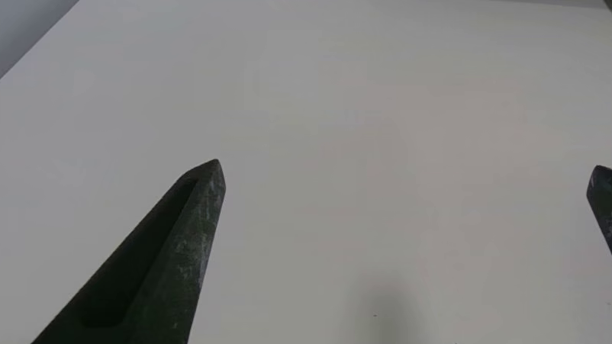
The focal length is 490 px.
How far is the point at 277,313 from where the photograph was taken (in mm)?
195

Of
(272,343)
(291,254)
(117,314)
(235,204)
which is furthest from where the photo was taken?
(235,204)

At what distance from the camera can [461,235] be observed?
219 mm

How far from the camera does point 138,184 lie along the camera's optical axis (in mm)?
250

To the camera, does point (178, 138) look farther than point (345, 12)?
No

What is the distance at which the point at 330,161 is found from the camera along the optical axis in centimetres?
25.7

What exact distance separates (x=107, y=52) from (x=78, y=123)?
0.075m

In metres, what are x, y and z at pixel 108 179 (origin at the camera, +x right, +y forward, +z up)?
(-0.095, 0.253, -0.004)

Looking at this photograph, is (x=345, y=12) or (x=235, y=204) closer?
(x=235, y=204)

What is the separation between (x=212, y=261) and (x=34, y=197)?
9.5 centimetres

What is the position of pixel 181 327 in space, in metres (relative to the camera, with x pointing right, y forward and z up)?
(-0.023, 0.094, -0.029)

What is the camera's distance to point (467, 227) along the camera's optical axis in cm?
22.2

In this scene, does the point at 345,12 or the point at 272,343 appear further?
the point at 345,12

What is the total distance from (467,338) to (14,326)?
0.172 m

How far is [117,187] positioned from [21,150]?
6.2 cm

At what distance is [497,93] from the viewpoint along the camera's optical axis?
0.981 ft

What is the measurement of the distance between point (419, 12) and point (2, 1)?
0.281 meters

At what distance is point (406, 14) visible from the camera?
0.376 metres

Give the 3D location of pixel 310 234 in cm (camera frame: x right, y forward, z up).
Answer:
(0.3, 22.3, -2.8)

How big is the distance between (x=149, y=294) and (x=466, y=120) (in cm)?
23.8

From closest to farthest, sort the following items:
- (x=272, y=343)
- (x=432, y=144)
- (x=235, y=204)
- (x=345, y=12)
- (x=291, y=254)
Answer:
(x=272, y=343) < (x=291, y=254) < (x=235, y=204) < (x=432, y=144) < (x=345, y=12)

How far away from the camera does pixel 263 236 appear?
0.223 metres

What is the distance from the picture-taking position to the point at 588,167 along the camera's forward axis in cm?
24.8
